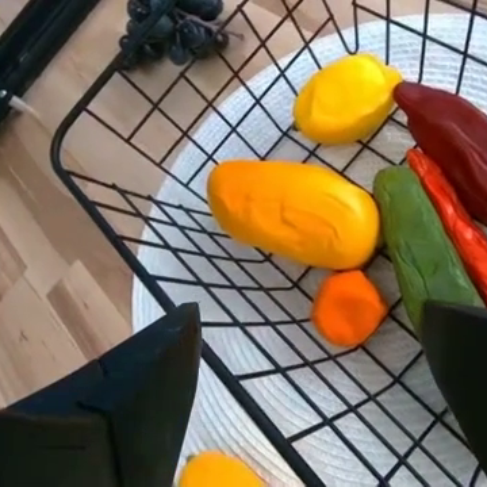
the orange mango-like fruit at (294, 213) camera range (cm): 24.5
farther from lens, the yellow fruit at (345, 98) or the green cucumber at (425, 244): yellow fruit
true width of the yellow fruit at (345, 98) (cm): 5.5
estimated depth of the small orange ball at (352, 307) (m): 0.240
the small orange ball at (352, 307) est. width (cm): 4.1
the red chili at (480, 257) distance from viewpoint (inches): 8.9
